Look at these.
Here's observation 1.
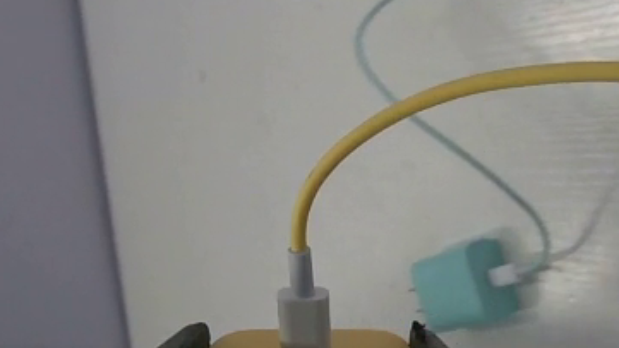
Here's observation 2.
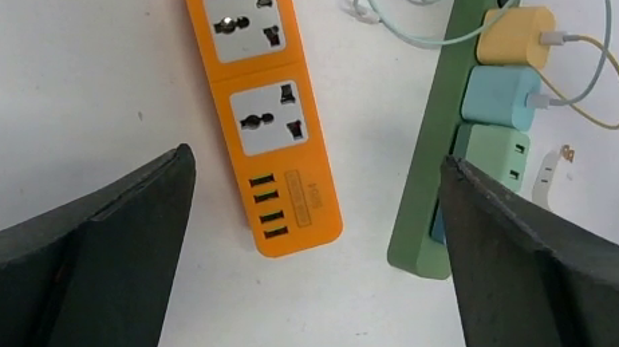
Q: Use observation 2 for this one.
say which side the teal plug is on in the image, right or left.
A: Right.
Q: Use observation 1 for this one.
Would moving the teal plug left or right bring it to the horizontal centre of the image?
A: Left.
